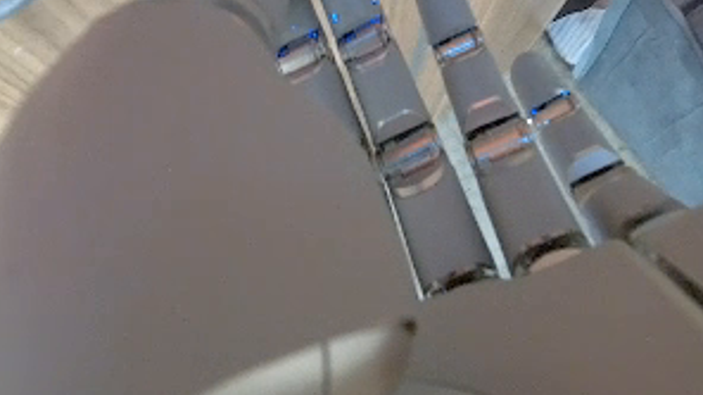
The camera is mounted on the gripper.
(1) The surface at 138,124 from the surface at 488,117, distance?
Solution: approx 9.4 cm
(2) Determine whether the surface at 43,36 or the surface at 480,129 is closer to the camera.
Solution: The surface at 480,129, I think.
(3) How much farther from the camera is the surface at 488,117 than the surface at 138,124?
Solution: It's 7.6 cm deeper.
(4) what is distance of the surface at 402,172 to the camera
Solution: Depth: 12.3 cm.
(5) Going by depth from the camera, is the surface at 495,1 the nearer one relative to the surface at 675,101?
Solution: yes
